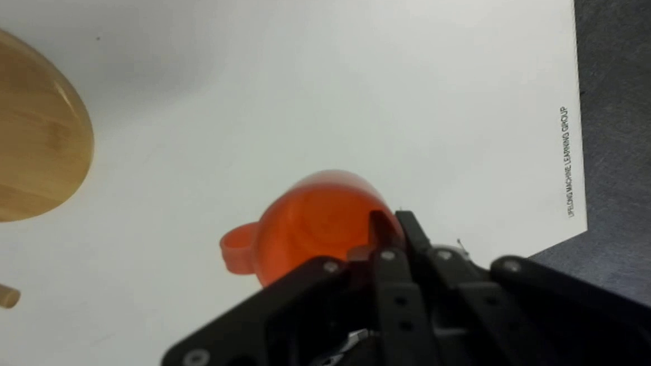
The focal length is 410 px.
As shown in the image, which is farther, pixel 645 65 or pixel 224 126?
pixel 645 65

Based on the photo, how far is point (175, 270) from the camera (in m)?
0.394

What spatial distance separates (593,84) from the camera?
1274 mm

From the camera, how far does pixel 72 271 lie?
14.47 inches

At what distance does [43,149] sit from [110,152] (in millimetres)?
43

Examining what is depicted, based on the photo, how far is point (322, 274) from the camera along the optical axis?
4.55 inches

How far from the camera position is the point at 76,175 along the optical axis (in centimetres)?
30.3

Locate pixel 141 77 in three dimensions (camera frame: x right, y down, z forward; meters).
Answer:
(-0.130, -0.074, 0.286)

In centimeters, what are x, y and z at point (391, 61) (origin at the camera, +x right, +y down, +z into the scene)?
(5.1, -9.4, 31.8)

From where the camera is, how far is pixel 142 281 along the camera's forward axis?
1.289ft

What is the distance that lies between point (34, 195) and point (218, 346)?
29.1 cm

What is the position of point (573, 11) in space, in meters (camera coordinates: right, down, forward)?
(0.192, -0.133, 0.324)

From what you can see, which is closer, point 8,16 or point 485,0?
point 8,16

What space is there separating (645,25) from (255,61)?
1.362 meters

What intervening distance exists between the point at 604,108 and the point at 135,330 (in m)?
1.471

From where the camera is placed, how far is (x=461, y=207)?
424mm

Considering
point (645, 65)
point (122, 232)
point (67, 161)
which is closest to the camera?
point (67, 161)

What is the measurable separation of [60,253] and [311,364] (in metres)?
0.332

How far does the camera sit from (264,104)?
1.039ft

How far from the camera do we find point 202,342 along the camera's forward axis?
0.296 ft

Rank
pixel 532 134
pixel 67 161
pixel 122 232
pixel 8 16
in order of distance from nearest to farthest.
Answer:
pixel 8 16 → pixel 67 161 → pixel 122 232 → pixel 532 134

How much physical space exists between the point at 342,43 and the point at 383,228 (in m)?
0.195

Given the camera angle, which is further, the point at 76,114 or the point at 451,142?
the point at 451,142
